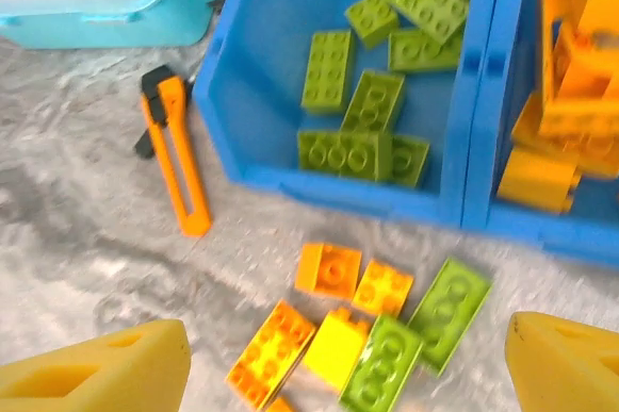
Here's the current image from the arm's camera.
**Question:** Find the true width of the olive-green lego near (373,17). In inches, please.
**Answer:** 1.3

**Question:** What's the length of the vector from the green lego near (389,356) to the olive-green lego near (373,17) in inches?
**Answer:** 9.5

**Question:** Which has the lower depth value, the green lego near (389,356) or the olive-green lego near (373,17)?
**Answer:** green lego

